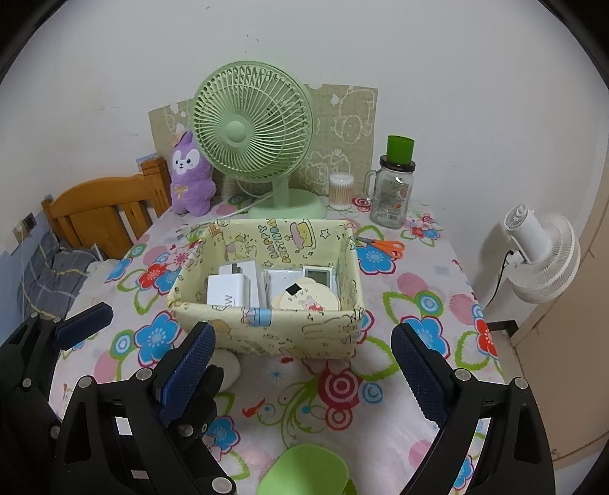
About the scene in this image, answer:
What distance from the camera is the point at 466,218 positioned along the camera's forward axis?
1.891ft

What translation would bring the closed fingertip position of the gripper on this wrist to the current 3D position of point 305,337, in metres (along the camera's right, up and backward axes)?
(0.001, -0.037, -0.087)

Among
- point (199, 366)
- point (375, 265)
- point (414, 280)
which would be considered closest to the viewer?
point (199, 366)

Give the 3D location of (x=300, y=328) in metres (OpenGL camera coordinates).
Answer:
(-0.002, -0.061, -0.206)

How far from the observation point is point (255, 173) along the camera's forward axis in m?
0.37

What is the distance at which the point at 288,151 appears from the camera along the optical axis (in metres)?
0.33

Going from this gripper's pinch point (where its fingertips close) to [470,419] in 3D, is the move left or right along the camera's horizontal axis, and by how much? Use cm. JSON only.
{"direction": "right", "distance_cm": 4.8}

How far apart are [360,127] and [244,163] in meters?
0.30

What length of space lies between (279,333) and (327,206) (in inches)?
15.23

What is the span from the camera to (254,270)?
280 millimetres

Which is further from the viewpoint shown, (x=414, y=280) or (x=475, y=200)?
(x=475, y=200)

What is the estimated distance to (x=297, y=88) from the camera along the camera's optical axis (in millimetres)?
258

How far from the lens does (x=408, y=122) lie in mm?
440

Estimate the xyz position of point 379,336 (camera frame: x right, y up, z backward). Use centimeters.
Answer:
(9.9, -9.8, -28.0)

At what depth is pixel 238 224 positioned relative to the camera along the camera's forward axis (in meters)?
0.31

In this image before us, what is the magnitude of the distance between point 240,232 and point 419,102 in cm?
49.0

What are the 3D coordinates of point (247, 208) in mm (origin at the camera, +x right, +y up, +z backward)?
(-124, 117, -507)

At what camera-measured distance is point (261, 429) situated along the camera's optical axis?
19.7cm

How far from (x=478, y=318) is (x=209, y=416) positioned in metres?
0.38

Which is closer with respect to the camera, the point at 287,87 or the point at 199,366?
the point at 199,366

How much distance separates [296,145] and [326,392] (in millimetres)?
335

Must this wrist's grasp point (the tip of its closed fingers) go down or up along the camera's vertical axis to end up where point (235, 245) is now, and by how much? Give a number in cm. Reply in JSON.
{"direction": "up", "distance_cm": 5.9}

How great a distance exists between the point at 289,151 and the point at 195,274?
222 mm

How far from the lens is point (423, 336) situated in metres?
0.27

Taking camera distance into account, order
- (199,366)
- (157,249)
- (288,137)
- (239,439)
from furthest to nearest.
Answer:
1. (157,249)
2. (288,137)
3. (239,439)
4. (199,366)

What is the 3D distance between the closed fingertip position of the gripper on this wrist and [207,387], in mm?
64

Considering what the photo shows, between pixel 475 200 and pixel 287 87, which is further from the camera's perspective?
pixel 475 200
